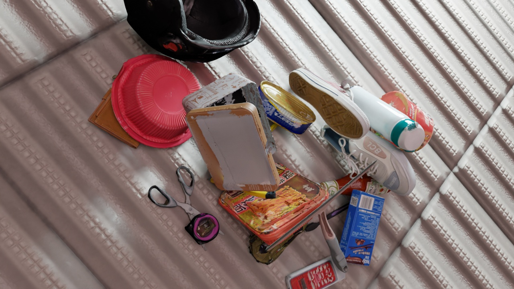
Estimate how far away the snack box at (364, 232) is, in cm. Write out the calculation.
Edge pixels: (369, 193), (352, 263)
Physical size across the line of sight ≈ 15.9 cm
Size in the image = √((369 - 352)² + (263 - 193)²) = 72 px
Focal length ≈ 370 px
Distance = focal length · physical size / size in the image = 370 · 15.9 / 72 = 81.7 cm
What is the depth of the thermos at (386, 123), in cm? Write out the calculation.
Edge pixels: (347, 90), (423, 141)
Physical size across the line of sight ≈ 20.7 cm
Size in the image = √((423 - 347)² + (141 - 90)²) = 92 px
Distance = focal length · physical size / size in the image = 370 · 20.7 / 92 = 83.2 cm
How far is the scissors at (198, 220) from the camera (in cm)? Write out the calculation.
Edge pixels: (177, 168), (223, 234)
Physical size across the line of sight ≈ 16.0 cm
Size in the image = √((223 - 177)² + (234 - 168)²) = 80 px
Distance = focal length · physical size / size in the image = 370 · 16.0 / 80 = 74.0 cm
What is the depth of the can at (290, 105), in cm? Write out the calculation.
Edge pixels: (258, 88), (311, 123)
Physical size across the line of sight ≈ 14.5 cm
Size in the image = √((311 - 258)² + (123 - 88)²) = 64 px
Distance = focal length · physical size / size in the image = 370 · 14.5 / 64 = 83.8 cm
